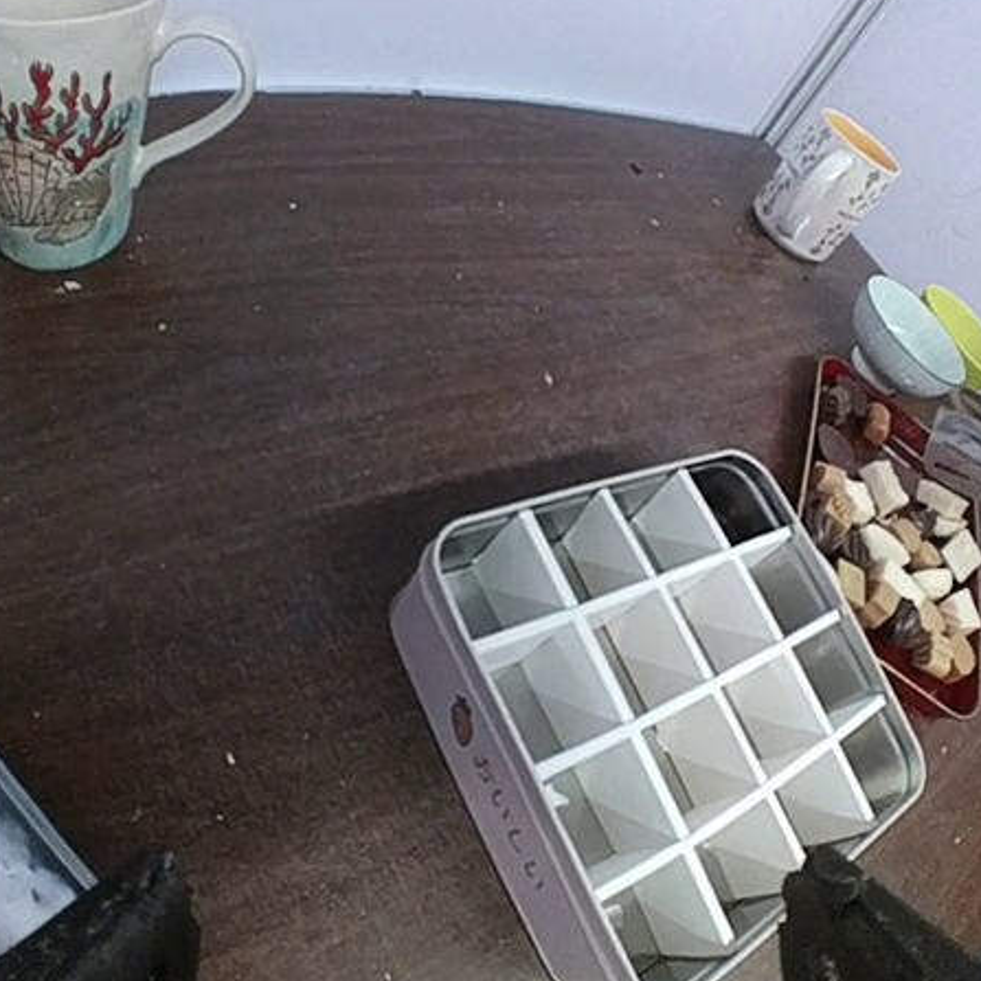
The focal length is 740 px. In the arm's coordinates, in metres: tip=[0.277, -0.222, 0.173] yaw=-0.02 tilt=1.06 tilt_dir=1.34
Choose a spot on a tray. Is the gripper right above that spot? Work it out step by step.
Tray: pixel (641, 663)
Going straight down, the gripper lands at: (318, 927)
Offset right in the picture ≈ 0.121 m
Offset up in the picture ≈ 0.109 m
Picture right, in the arm's axes = (cos(yaw), sin(yaw)) = (cos(-0.02), sin(-0.02)) = (1.000, -0.020)
Picture up, in the arm's axes = (-sin(yaw), cos(yaw)) = (0.020, 1.000)
Move = offset right × picture right + offset up × picture up = 0.121 × (1.000, -0.020) + 0.109 × (0.020, 1.000) = (0.123, 0.107) m
Target = tip + move = (0.277, -0.222) + (0.123, 0.107) = (0.400, -0.115) m
Distance to move = √(0.123² + 0.107²) = 0.163 m
Lined up (within 0.02 m)? 0.163 ≥ 0.02, so no
